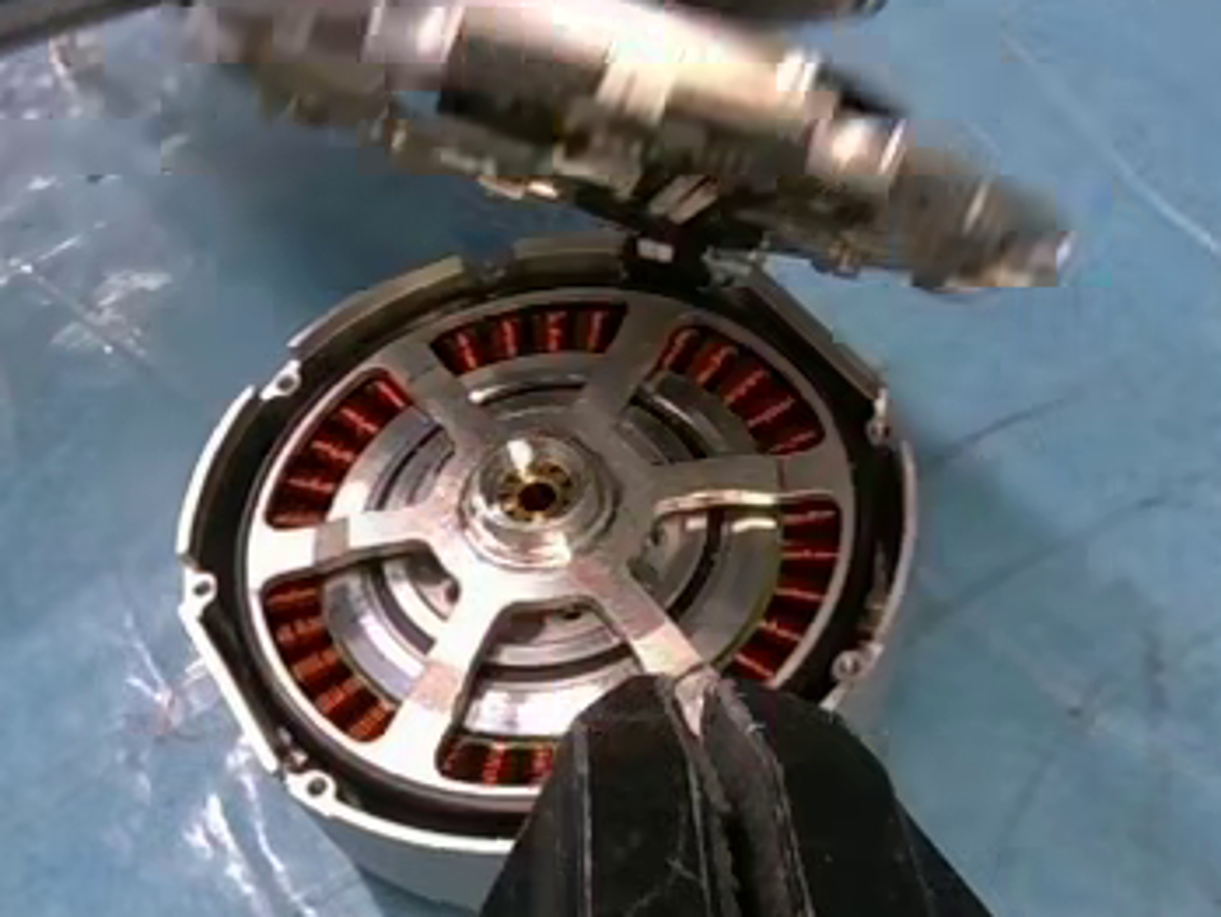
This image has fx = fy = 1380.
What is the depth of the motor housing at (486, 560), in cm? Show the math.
Real size ≈ 8.8 cm
Opposite edges: (233, 699), (854, 361)
Size in pixels = √((854 - 233)² + (699 - 361)²) = 707 px
Distance from the camera = focal length · real size / size in pixels = 1380 · 8.8 / 707 = 17.2 cm
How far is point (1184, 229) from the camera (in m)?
0.224
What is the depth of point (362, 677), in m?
0.168
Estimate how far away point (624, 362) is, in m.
0.181
